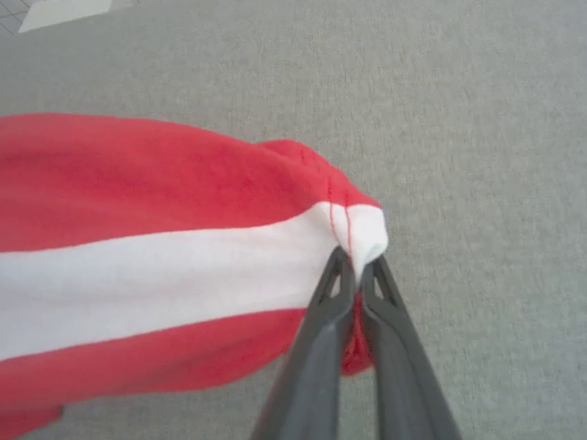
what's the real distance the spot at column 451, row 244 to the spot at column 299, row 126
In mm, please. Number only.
111

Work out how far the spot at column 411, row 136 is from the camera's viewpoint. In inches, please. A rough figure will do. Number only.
7

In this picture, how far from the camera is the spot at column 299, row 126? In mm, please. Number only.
203

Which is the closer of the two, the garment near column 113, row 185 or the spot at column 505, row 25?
garment near column 113, row 185

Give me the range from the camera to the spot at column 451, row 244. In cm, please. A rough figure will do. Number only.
15

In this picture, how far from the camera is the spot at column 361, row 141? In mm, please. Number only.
189

